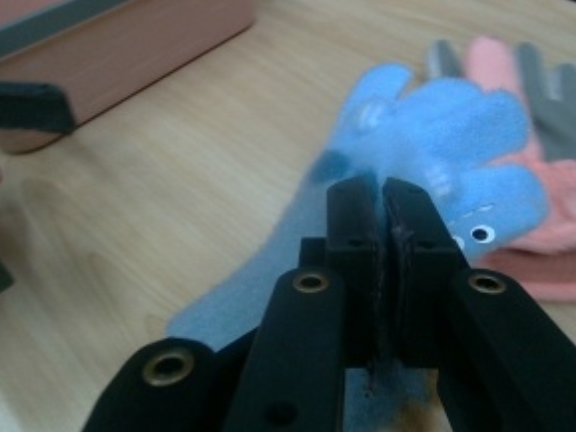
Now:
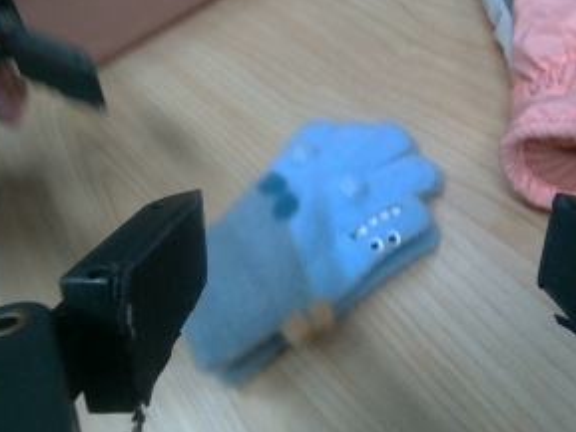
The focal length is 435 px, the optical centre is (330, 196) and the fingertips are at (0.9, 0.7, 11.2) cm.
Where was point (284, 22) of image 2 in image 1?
[253, 100]
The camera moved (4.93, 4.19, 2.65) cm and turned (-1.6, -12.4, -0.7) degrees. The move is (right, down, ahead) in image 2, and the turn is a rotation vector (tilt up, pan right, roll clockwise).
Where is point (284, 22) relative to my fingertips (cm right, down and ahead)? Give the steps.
Match in image 1: (253, 100)
Lens distortion: small
With the camera's turn undone = (253, 100) rotated by (1.6, 12.4, 0.7) degrees = (349, 88)
Disparity in y = 88 - 22 = 66 px
Pixels from centre = 88 - 196 = -108 px
Depth = (focal length · move down - pixels from centre · move ahead) / disparity = (435 · 4.19 - (-108) · 2.65) / 66 = (1822.65 - (-286.2)) / 66 = 2108.85 / 66 = 32.0 cm
Right of the camera = (x - centre x) · depth / focal length = (284 - 330) · 32.0 / 435 = -3.4 cm
Down from the camera = (y - centre y) · depth / focal length = (22 - 196) · 32.0 / 435 = -12.8 cm
From the fingertips = (right, down, depth) - fingertips = (-3.4, -12.8, 32.0) - (0.9, 0.7, 11.2) = (-4.3, -13.5, 20.8) cm
Between the fingers? no
